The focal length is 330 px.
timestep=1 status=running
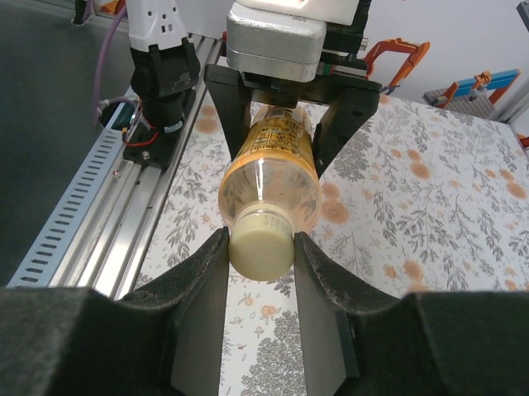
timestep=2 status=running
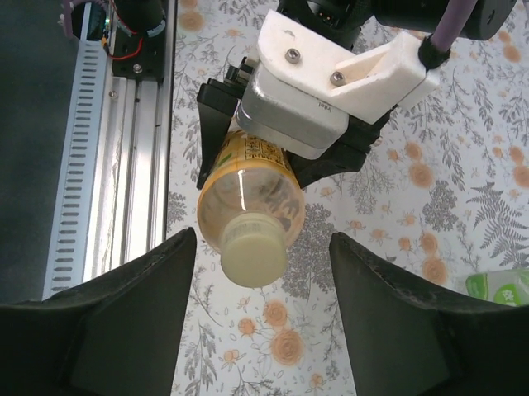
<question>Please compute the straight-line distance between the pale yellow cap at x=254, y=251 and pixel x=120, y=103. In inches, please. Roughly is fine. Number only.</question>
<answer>16</answer>
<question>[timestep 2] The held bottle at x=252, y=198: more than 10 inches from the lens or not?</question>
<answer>no</answer>
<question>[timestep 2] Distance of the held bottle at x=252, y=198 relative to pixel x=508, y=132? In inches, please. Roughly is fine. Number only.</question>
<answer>24</answer>
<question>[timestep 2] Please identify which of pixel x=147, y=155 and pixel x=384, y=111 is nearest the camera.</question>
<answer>pixel x=384, y=111</answer>
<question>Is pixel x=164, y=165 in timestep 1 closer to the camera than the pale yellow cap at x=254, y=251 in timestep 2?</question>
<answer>no</answer>
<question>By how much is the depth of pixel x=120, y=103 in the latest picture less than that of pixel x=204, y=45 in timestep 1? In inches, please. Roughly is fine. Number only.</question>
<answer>11</answer>
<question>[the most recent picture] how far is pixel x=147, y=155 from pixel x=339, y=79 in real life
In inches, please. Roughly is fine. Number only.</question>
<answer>14</answer>
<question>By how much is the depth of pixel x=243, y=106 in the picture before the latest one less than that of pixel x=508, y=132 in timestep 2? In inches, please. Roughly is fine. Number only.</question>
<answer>14</answer>
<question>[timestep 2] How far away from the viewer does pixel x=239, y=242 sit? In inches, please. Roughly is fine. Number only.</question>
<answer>5</answer>
